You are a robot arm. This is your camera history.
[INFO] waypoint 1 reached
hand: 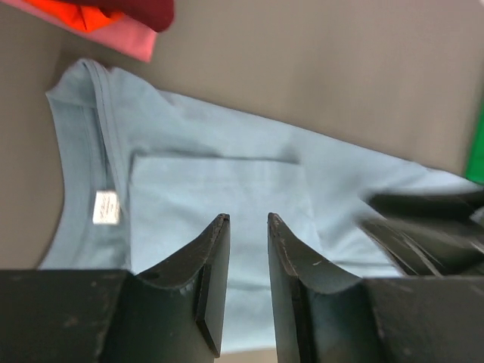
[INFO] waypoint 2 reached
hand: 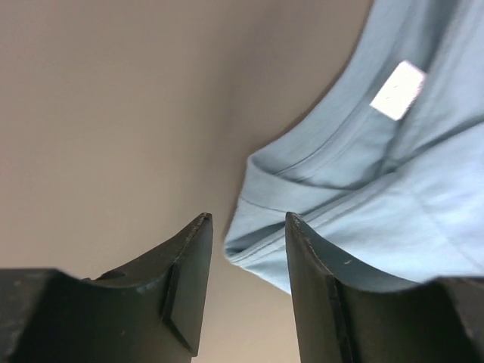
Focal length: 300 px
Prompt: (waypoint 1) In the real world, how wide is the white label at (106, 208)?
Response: 1.8cm.

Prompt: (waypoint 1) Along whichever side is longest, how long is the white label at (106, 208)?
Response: 2.6cm.

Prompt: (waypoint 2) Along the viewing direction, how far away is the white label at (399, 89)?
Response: 15.3cm.

